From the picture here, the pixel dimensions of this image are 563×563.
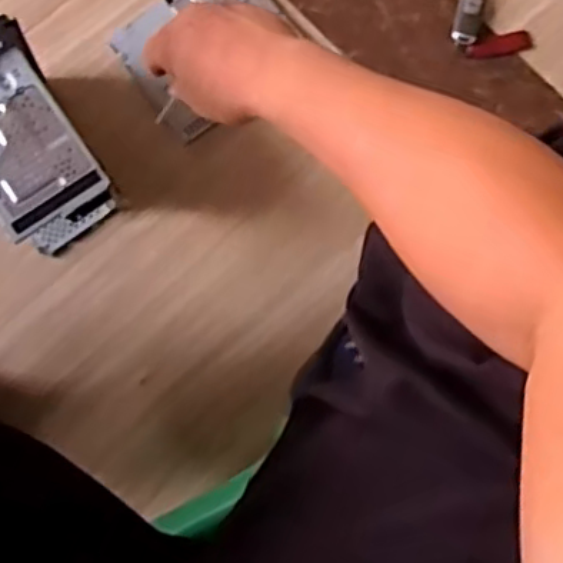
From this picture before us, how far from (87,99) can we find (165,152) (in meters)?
0.108

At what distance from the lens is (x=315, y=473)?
0.490 metres

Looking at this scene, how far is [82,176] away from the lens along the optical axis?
68.2 cm

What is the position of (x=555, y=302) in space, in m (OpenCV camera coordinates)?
(0.112, 0.007, 0.336)

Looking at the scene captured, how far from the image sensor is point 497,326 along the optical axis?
36.4cm

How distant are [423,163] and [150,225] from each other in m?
0.532

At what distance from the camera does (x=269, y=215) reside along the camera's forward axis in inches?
34.58

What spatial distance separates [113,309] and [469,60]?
1.585ft

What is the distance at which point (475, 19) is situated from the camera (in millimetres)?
892

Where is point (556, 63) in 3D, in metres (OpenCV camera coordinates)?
(0.322, -0.255, 0.914)

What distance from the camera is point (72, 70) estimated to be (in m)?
0.874

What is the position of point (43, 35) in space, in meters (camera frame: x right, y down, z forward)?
(-0.271, -0.278, 0.868)

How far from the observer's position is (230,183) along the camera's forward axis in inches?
34.56

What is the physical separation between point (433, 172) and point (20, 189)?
0.425 meters

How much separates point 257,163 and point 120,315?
0.219 meters

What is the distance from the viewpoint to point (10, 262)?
84.2 cm

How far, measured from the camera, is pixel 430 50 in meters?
0.890
